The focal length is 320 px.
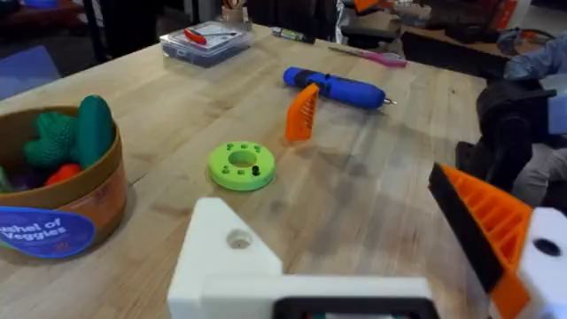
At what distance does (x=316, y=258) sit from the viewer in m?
0.344

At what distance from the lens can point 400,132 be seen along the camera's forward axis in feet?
1.887

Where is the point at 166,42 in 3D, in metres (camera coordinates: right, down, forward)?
(-0.260, -0.270, 0.729)

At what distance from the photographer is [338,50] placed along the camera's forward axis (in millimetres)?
906

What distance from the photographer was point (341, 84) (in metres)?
0.622

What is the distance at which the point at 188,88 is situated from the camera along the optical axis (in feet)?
2.071

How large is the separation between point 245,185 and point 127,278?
163 millimetres

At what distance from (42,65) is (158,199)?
1.462 metres

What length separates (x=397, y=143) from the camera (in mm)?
546

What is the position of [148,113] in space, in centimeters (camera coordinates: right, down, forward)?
(-22.2, -8.2, 53.9)

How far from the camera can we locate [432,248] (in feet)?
1.213

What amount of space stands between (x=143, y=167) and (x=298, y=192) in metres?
0.209

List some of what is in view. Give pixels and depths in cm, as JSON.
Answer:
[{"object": "bare white holder", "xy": [222, 258], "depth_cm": 10.2}]

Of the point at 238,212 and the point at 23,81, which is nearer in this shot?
the point at 238,212

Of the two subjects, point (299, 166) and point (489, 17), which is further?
point (489, 17)

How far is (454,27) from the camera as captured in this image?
1.837m

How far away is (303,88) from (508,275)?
1.939 feet

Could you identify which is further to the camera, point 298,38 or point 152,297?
point 298,38
